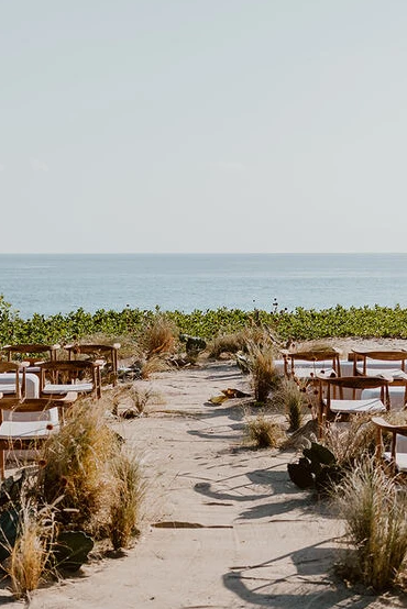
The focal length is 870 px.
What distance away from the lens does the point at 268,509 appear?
5.54 m

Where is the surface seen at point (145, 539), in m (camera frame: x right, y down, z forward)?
(-0.33, 1.34, 4.97)

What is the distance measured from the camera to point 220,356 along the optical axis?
14285 mm

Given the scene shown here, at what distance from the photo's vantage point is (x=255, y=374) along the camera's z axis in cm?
980

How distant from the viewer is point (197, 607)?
398 cm

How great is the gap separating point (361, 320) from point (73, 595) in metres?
14.3

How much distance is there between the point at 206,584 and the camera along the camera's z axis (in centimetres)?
427

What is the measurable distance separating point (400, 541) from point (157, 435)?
4.01m

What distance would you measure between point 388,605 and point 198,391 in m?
7.03

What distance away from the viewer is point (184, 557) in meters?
4.66

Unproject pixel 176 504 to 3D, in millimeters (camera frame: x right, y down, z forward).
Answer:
(-174, 1290, 5643)

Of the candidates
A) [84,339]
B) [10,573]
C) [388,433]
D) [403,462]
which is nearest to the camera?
[10,573]

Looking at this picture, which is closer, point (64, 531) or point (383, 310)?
point (64, 531)

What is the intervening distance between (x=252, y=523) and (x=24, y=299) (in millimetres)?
56254

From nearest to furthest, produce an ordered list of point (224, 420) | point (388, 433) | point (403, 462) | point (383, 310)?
point (403, 462) < point (388, 433) < point (224, 420) < point (383, 310)

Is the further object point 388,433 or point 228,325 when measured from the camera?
point 228,325

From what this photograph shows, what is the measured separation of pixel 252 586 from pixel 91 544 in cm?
83

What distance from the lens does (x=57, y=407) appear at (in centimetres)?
694

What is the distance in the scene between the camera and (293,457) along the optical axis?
6.96 meters

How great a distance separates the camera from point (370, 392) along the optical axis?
8047 mm

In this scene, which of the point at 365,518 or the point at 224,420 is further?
the point at 224,420

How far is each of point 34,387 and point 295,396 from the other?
2.53m

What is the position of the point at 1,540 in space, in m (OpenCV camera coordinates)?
(-1.02, 1.19, 4.41)
